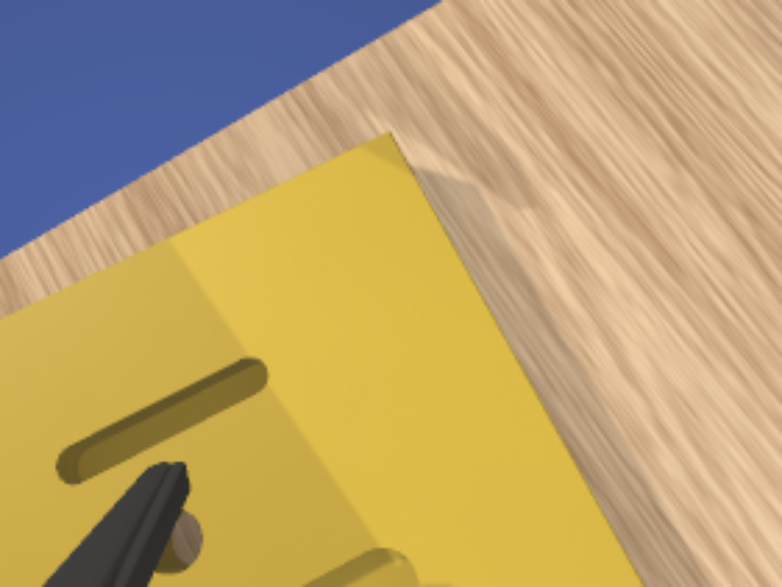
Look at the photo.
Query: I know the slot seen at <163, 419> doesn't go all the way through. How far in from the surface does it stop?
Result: Approx. 0.8 centimetres.
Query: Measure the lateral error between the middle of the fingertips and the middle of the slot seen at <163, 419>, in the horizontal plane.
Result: Approx. 7.0 centimetres.
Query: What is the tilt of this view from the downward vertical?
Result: Approx. 17 degrees.
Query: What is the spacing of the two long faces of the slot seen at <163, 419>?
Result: Approx. 0.9 centimetres.
